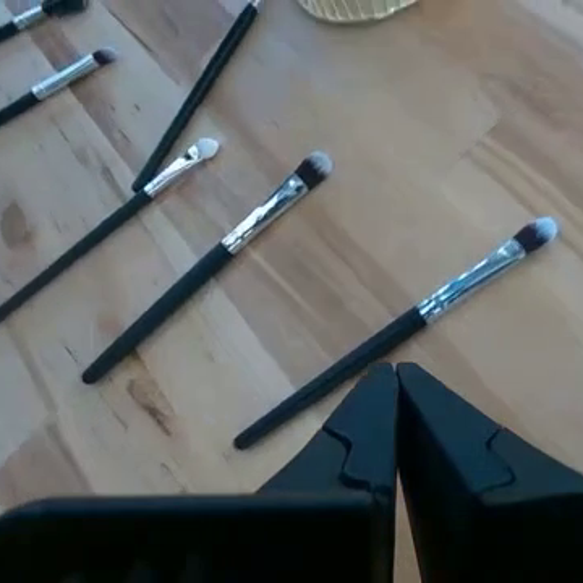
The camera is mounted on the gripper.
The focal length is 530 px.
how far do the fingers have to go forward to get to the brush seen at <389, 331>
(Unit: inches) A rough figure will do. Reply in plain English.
The axial distance from the jaws to the brush seen at <389, 331> is 3 inches.
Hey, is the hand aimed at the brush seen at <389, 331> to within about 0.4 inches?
no
